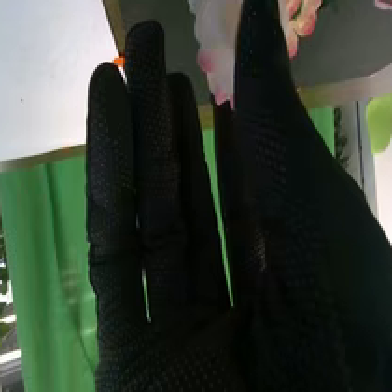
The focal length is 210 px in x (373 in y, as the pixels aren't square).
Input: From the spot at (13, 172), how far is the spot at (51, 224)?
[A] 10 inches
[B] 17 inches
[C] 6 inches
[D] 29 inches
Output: A
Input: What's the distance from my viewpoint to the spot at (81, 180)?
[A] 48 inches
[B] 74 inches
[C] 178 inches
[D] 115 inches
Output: A
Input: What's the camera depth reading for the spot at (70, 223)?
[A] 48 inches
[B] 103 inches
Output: A
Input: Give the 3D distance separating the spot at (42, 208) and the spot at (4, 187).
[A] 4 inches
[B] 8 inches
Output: B
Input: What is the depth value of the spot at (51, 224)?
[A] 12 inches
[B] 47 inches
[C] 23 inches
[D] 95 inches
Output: B
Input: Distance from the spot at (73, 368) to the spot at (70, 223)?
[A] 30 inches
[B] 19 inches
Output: B
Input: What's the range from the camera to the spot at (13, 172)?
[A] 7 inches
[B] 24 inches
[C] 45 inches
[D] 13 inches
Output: C
